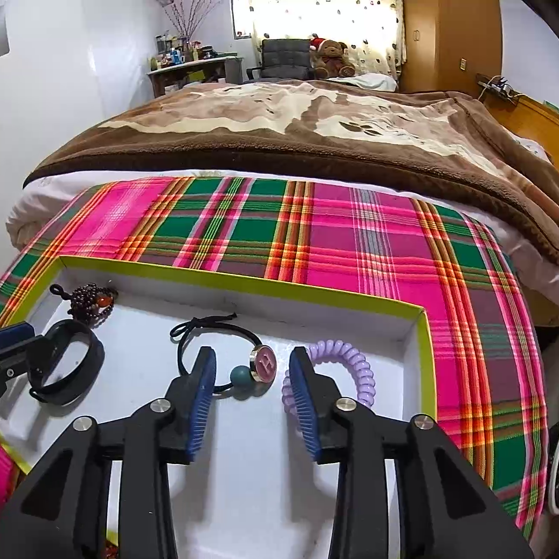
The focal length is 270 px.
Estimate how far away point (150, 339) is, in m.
0.16
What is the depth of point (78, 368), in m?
0.14
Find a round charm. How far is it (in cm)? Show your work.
Location: (263, 360)
Edge pixels: (263, 345), (263, 382)
Apparent size = 382 - 345 = 37 px
True size ≈ 2.0 cm
Distance = focal length * true size / apparent size = 270 * 2.0 / 37 = 14.6 cm
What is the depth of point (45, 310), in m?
0.18
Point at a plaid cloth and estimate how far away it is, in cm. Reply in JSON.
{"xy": [313, 233], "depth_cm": 21.9}
